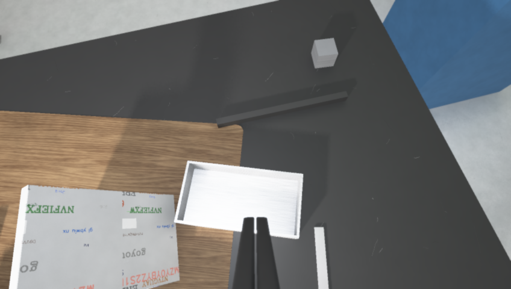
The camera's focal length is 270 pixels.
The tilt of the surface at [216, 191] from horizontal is 0 deg.
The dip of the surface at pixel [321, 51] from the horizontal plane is 1 deg.
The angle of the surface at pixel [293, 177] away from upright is 2 deg.
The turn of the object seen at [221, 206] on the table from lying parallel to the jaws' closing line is 8 deg.
